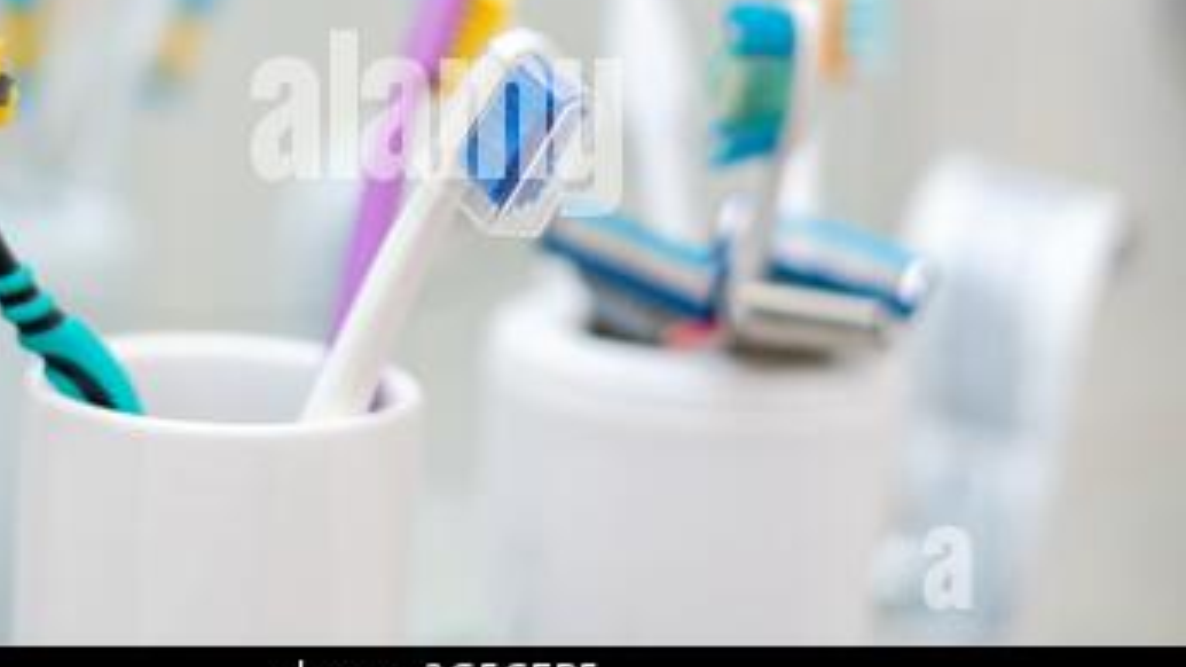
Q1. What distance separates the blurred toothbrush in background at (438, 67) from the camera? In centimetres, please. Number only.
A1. 49.1

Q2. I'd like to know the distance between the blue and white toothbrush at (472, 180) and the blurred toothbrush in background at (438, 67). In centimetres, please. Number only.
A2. 5.3

